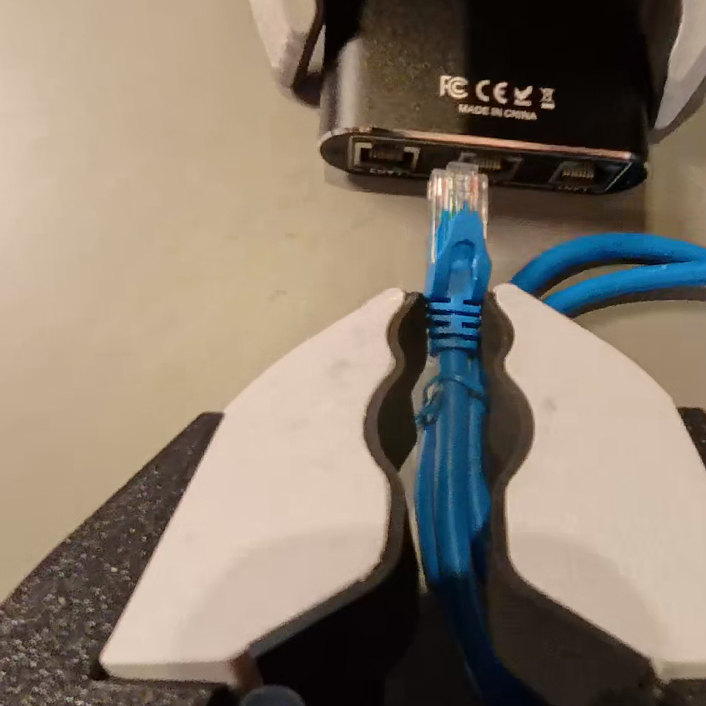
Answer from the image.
Q1. How far away from the viewer does the spot at column 558, row 593 sit? In cm, please.
A1. 6.7 centimetres

Q2. The spot at column 566, row 84 is how far from the camera? In cm, please.
A2. 14.5 centimetres

Q3. does the spot at column 104, row 585 sit further than 4 centimetres away from the lens
Return a boolean.
A3. True

Q4. whats closer to the camera the spot at column 461, row 61 or the spot at column 493, row 567
A4. The spot at column 493, row 567

Q5. Give me the range from the camera to the spot at column 167, row 609. In cm, please.
A5. 7.2 centimetres

Q6. Please tell me the depth of the spot at column 112, row 668 as seen from the camera. In cm, please.
A6. 6.7 centimetres

